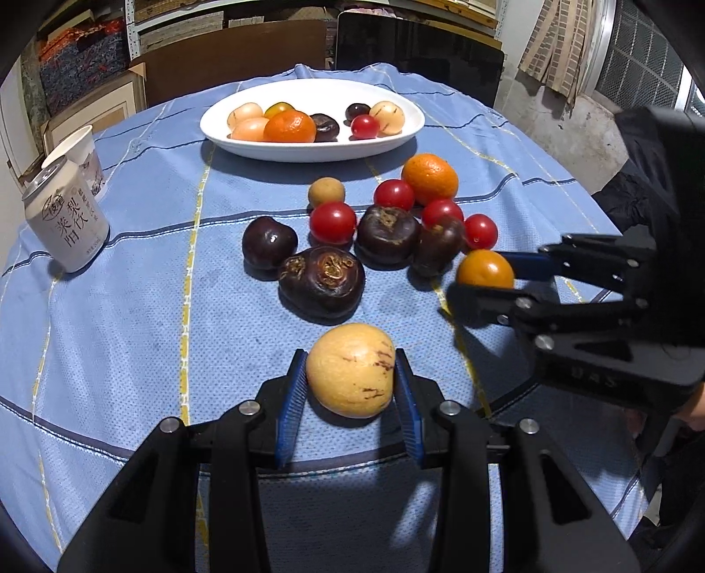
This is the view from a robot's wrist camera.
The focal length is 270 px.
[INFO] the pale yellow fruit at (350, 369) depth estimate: 9.9cm
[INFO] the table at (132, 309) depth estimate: 13.8cm
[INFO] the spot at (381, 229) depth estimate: 16.1cm
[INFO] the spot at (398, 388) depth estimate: 9.8cm
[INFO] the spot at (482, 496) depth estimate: 4.2cm
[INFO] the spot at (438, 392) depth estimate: 8.7cm
